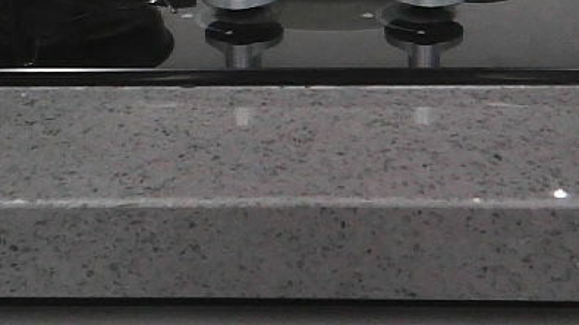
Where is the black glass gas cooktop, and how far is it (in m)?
(419, 25), 0.356 m
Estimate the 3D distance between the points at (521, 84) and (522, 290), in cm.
9.8
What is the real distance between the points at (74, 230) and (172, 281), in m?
0.037
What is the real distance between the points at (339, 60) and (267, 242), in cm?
63.4
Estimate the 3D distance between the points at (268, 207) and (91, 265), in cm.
6.4
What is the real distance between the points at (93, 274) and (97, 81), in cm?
9.9
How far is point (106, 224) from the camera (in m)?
0.237
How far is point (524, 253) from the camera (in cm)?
23.9
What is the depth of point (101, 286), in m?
0.247
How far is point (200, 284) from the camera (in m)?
0.245
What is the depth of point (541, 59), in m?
0.852
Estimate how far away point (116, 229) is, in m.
0.237
